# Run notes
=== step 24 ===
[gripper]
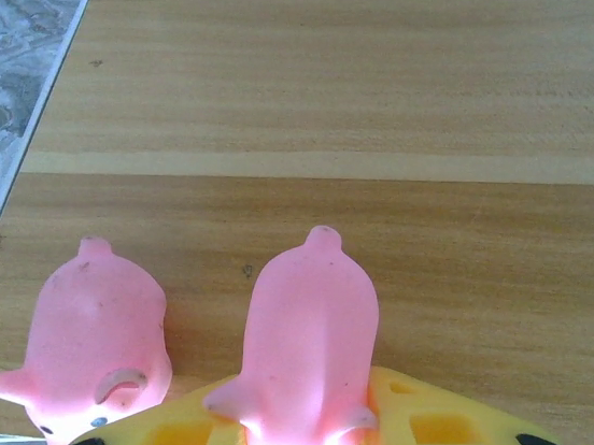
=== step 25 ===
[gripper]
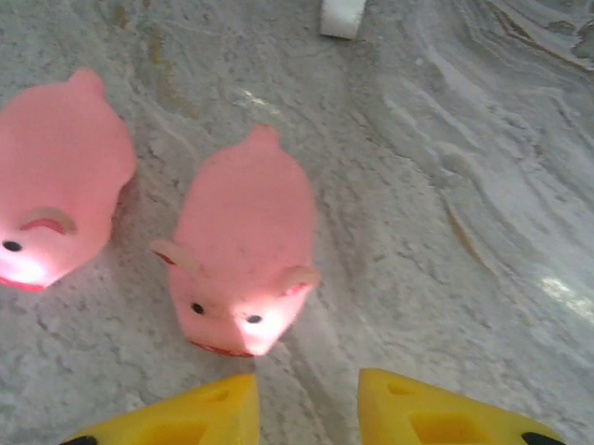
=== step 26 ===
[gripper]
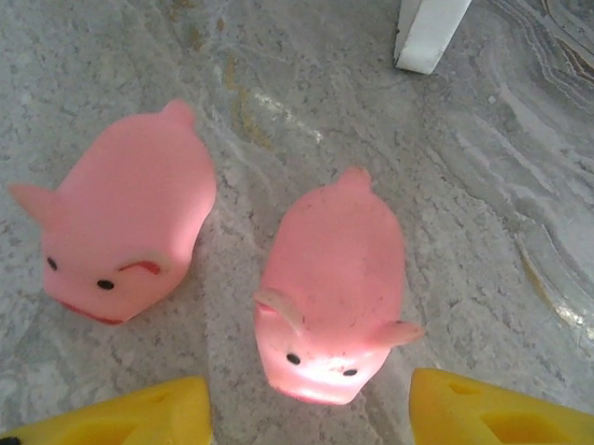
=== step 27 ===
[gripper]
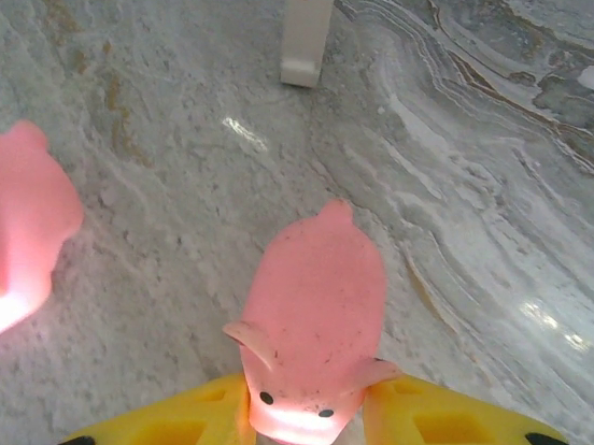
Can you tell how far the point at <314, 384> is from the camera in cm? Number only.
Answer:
7.4
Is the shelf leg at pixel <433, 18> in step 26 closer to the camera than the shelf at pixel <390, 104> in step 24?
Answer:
Yes.
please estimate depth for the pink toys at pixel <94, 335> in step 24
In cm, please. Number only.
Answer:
8.9
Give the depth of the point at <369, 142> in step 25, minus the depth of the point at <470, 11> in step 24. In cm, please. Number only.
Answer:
-3.0
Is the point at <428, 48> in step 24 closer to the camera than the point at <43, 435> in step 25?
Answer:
No.
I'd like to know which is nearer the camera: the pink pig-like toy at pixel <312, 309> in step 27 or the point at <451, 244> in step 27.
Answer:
pink pig-like toy at pixel <312, 309> in step 27
